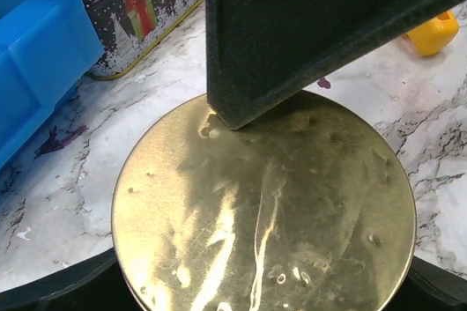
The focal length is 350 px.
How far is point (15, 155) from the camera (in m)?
0.169
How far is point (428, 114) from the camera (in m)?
0.197
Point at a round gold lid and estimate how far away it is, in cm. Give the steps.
Location: (265, 234)
Edge pixels: (113, 236), (415, 223)
Apparent span = sqrt((415 - 113)**2 + (236 - 223)**2) = 302 px
Real span ~ 7.8 cm
Distance from the camera = focal length * real span / apparent span = 350 * 7.8 / 302 = 9.0 cm
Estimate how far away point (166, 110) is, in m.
0.188
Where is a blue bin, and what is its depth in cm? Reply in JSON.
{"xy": [46, 43], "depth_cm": 14.0}
